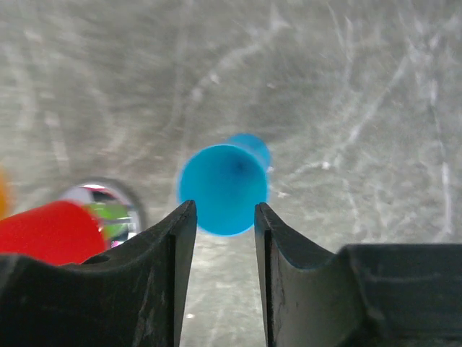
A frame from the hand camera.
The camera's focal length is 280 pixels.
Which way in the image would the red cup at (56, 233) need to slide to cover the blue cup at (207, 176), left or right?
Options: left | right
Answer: right
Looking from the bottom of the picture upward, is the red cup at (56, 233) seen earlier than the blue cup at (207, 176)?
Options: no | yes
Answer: yes
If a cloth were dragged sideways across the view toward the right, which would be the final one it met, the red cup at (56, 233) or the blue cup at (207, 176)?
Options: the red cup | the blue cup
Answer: the blue cup
